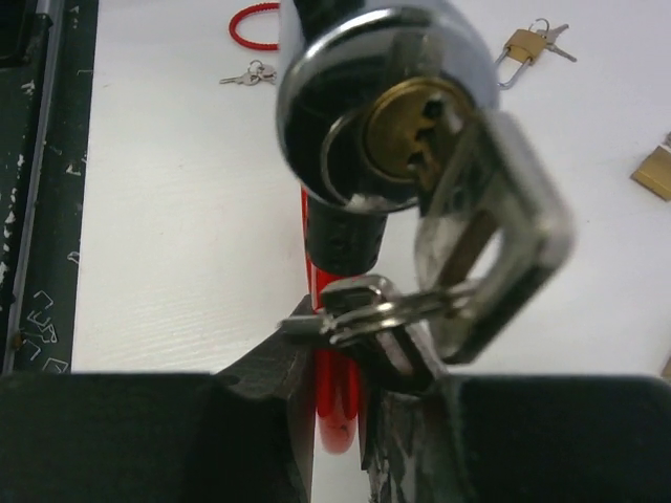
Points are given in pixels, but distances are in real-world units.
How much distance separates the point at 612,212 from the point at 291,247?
0.230m

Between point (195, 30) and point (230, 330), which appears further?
point (195, 30)

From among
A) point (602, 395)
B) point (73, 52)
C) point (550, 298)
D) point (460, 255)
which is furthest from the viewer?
point (73, 52)

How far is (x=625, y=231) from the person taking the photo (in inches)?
11.18

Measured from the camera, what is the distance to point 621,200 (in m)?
0.296

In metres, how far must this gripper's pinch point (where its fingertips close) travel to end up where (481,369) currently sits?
0.128

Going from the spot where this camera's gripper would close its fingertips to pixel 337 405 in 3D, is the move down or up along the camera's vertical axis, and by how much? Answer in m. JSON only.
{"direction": "down", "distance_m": 0.024}

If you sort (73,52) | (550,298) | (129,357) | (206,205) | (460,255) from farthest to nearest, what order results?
(73,52) > (206,205) > (550,298) > (129,357) > (460,255)

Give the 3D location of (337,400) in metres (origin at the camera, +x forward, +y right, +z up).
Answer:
(0.116, -0.001, -0.041)

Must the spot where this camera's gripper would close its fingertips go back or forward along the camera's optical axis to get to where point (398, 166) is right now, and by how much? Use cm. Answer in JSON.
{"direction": "back", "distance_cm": 6.5}

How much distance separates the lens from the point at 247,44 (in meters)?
0.356

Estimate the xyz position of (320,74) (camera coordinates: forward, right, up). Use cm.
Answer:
(7.6, -0.3, 3.4)

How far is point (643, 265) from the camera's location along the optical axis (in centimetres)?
27.2

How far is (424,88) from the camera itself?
0.074 metres

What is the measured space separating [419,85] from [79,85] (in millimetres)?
369

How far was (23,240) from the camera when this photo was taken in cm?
27.2

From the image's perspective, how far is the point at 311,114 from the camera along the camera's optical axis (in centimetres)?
7.9

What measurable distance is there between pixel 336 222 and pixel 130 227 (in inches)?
8.70

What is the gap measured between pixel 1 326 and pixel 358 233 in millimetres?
253

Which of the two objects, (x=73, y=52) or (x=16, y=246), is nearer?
(x=16, y=246)

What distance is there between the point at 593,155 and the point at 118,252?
35.2 cm

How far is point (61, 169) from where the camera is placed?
0.993 feet

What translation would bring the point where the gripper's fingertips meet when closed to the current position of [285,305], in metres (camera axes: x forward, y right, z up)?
(0.099, -0.032, -0.011)

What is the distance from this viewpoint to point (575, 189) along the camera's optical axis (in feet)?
0.983

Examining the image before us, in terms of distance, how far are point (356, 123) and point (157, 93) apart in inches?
12.20

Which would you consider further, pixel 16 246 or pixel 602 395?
pixel 16 246

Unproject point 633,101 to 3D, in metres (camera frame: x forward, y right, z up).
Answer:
(0.347, 0.252, 0.133)
